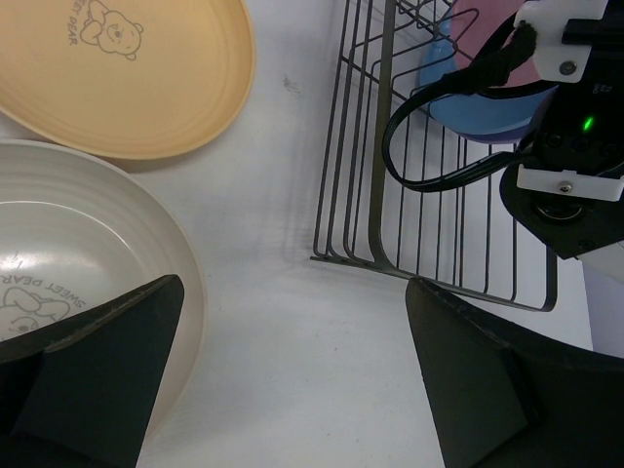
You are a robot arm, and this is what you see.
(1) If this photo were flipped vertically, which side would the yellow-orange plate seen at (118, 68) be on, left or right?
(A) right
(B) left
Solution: (B) left
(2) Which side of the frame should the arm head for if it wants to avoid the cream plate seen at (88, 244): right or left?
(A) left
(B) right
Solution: (B) right
